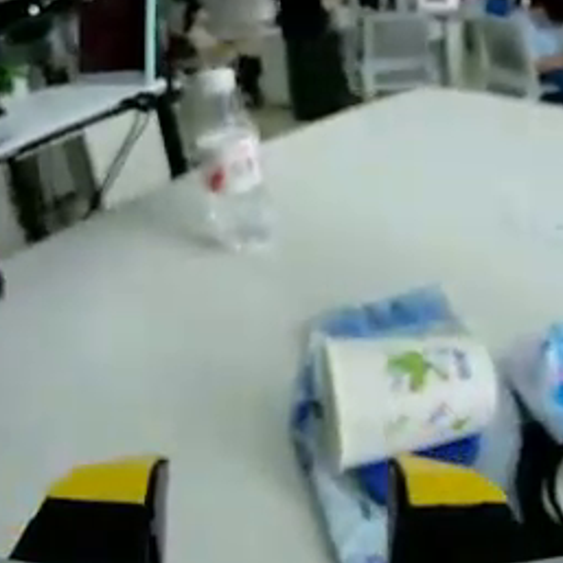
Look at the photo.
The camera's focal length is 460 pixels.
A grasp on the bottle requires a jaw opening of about 5.8 cm.
